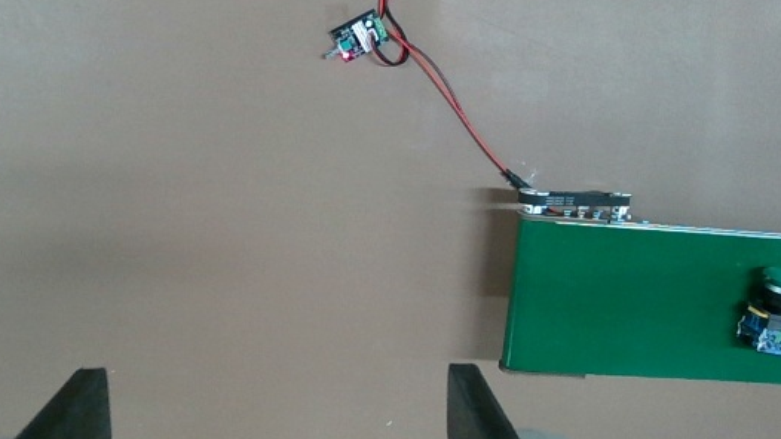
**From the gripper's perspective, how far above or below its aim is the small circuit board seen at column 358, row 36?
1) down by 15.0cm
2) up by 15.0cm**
2) up by 15.0cm

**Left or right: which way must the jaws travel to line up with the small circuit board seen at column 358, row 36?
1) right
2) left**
1) right

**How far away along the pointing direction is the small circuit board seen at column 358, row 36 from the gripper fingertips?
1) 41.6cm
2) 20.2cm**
1) 41.6cm

